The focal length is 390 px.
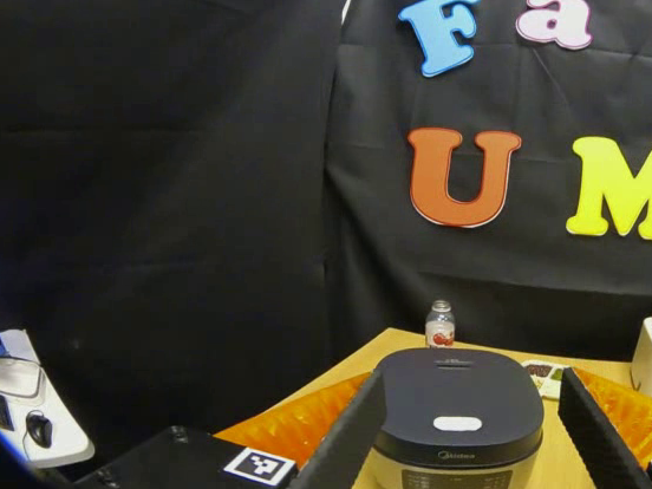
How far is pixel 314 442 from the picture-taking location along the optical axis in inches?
3.99

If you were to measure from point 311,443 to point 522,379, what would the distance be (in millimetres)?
392

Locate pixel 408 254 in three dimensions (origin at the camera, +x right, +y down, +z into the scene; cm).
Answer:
(23.0, 3.2, 104.3)

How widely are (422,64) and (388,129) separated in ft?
0.838

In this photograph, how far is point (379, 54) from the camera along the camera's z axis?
3.486 feet

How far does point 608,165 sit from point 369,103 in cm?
73.1

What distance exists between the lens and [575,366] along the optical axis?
671 mm

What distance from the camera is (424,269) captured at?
101.8cm

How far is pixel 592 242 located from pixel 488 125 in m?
0.464

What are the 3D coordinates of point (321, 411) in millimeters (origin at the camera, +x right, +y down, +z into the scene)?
(-7, 64, 120)

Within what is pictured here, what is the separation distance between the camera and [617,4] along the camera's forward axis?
2.059ft

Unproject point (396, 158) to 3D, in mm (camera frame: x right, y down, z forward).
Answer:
(196, -281, 1055)

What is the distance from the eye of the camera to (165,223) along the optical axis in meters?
0.853

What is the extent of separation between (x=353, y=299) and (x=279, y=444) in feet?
3.542

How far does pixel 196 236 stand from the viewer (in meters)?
0.912

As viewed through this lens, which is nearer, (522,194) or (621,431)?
(621,431)

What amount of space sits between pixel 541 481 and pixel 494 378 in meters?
0.199

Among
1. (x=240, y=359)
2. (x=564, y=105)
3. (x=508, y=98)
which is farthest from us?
(x=240, y=359)

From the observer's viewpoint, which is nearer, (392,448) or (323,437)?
(323,437)

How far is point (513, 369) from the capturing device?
1.375 ft

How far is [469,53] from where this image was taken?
91.5cm

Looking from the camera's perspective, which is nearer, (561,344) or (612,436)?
(612,436)

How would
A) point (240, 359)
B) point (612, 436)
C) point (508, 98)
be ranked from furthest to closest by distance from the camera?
point (240, 359)
point (508, 98)
point (612, 436)
